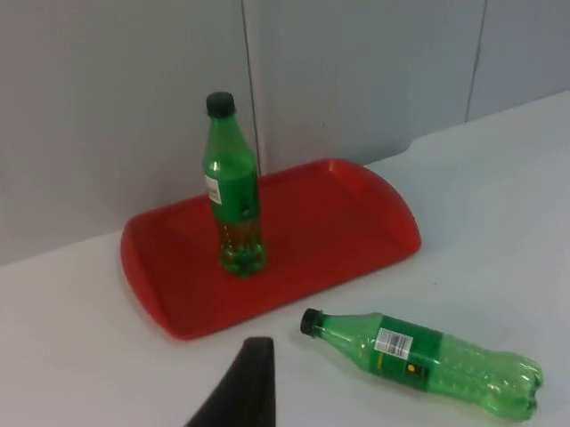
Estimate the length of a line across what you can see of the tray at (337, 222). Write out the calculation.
Physical span ≈ 38.6 cm
Edges: (133, 289), (398, 193)
Span in the image = √((398 − 133)² + (289 − 193)²) = 282 px
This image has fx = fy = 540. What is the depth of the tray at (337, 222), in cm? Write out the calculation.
Distance from the camera = focal length × physical span ÷ span in the image = 540 × 38.6 ÷ 282 = 73.9 cm
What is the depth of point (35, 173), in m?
0.68
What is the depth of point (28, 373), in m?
0.60
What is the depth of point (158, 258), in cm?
72.8
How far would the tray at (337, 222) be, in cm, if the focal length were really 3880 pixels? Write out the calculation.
Distance from the camera = focal length × physical span ÷ span in the image = 3880 × 38.6 ÷ 282 = 531.1 cm
